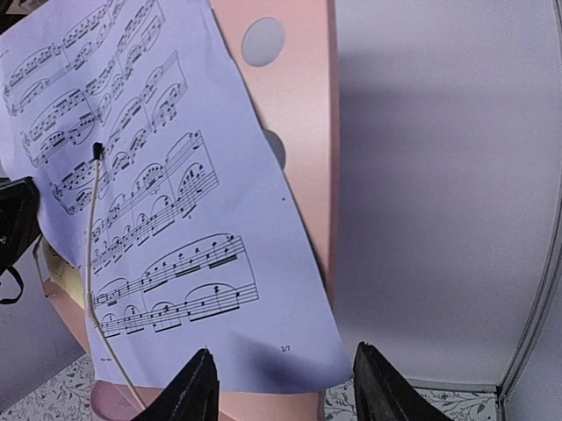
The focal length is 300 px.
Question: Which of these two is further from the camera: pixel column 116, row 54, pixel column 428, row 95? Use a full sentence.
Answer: Looking at pixel column 116, row 54 and pixel column 428, row 95, the one further back is pixel column 428, row 95.

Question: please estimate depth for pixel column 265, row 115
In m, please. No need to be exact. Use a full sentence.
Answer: The depth at pixel column 265, row 115 is 0.10 m.

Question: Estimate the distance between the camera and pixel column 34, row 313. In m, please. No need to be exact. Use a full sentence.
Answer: From where the picture was taken, pixel column 34, row 313 is about 0.64 m away.

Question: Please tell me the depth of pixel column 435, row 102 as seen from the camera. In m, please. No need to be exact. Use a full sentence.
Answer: Seen from the camera, pixel column 435, row 102 lies at a depth of 0.42 m.

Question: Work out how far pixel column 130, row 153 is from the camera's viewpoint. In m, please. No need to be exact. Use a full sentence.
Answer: The estimated depth of pixel column 130, row 153 from the camera is 0.15 m.

